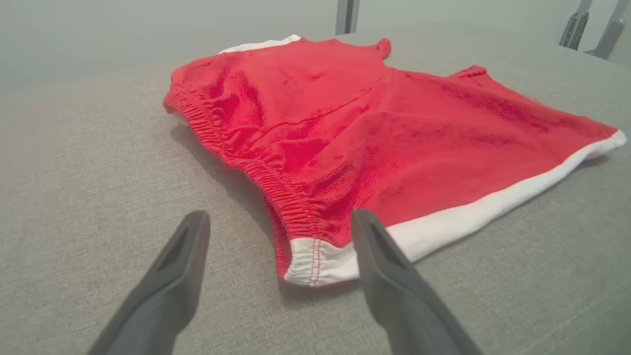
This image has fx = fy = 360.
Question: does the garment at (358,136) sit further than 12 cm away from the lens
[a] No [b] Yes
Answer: [b]

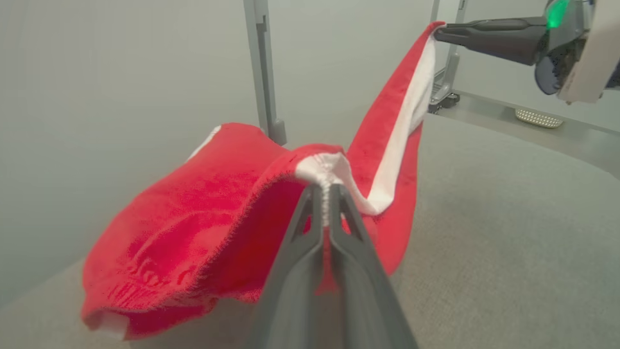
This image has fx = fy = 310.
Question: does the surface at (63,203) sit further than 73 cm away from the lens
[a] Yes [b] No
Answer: [b]

